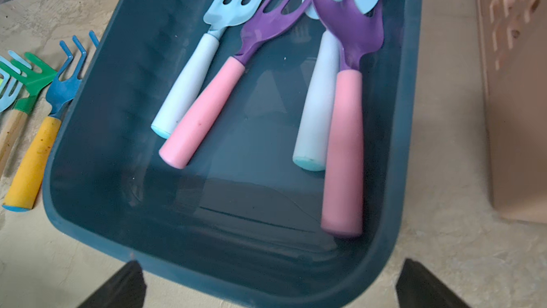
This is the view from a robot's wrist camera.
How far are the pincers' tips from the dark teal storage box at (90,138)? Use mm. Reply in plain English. The fingertips are 208 millimetres from the dark teal storage box at (90,138).
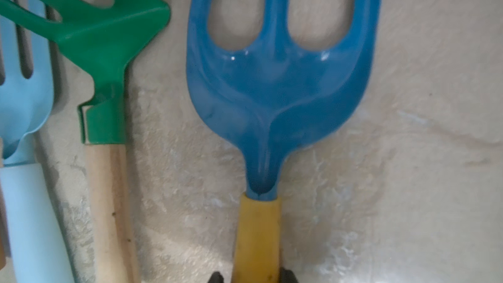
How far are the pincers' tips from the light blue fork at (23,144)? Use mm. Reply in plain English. The fingertips are 143 millimetres from the light blue fork at (23,144).
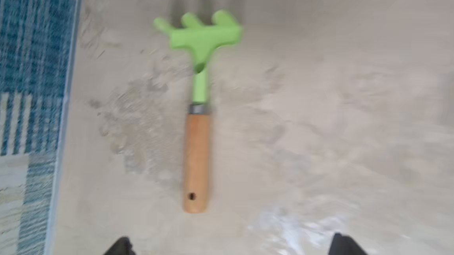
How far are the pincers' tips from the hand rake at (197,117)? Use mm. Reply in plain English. The fingertips are 158 millimetres from the hand rake at (197,117).
